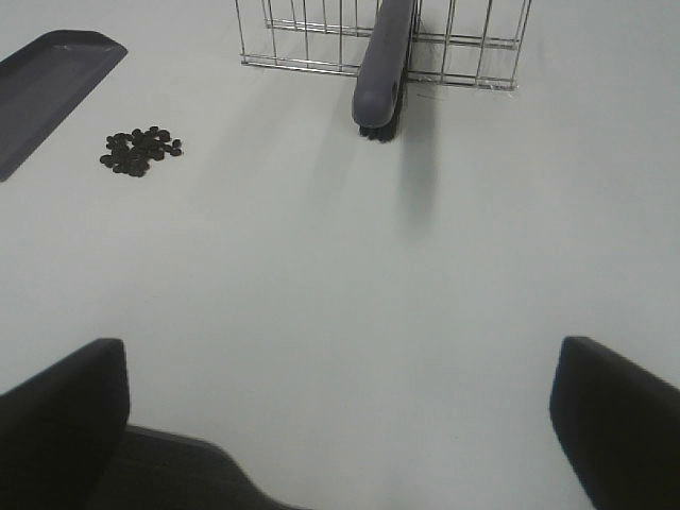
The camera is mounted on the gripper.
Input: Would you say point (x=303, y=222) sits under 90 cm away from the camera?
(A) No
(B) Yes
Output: B
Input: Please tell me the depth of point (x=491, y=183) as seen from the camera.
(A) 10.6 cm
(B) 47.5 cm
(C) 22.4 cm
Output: B
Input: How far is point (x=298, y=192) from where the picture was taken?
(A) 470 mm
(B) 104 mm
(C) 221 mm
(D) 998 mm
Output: A
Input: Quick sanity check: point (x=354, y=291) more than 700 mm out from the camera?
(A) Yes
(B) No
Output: B
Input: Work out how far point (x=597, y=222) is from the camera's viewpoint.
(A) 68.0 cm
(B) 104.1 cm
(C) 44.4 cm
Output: C
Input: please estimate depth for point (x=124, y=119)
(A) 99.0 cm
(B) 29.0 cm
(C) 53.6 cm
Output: C
